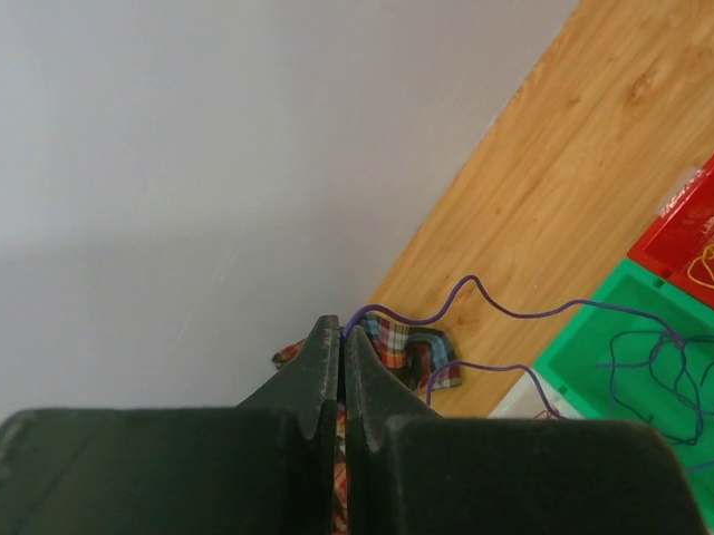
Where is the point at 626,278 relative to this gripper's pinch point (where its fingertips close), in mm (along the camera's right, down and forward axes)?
(224, -11, 246)

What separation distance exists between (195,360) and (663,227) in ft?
1.81

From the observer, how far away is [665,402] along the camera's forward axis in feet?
1.34

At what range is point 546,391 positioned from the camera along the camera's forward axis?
1.344 feet

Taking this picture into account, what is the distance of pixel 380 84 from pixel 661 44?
297 millimetres

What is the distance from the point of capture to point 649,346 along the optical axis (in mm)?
429

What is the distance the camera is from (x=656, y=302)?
0.42 metres

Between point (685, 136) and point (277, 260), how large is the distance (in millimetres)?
459

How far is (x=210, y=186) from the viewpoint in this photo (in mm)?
524

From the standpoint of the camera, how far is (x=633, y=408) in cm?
42.3

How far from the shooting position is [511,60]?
0.61 metres

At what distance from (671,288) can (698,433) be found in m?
0.12

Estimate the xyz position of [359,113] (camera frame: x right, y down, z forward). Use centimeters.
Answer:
(0.3, -17.8, 55.7)

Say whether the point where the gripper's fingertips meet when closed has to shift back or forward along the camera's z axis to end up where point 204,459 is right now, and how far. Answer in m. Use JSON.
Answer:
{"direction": "back", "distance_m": 0.117}

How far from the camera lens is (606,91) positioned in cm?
54.1

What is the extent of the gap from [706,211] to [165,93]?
486 mm

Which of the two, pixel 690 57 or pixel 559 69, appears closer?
pixel 690 57

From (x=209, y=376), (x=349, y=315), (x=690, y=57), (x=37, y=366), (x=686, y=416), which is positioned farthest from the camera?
(x=349, y=315)

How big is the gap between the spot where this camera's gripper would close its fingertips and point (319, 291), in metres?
0.53

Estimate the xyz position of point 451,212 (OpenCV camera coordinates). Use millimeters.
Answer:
(126, -74, 654)

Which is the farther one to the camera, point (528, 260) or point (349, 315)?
point (349, 315)

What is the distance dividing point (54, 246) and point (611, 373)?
0.55 metres

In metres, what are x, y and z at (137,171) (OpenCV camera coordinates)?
(-0.223, -0.098, 0.482)

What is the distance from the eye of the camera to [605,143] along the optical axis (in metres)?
0.52

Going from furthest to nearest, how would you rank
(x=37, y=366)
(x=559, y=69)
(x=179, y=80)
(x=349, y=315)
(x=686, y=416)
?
(x=349, y=315), (x=559, y=69), (x=37, y=366), (x=179, y=80), (x=686, y=416)

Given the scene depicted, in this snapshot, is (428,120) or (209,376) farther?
(209,376)

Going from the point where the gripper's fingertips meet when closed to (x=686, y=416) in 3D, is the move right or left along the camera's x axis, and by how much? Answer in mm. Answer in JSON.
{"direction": "right", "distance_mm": 274}
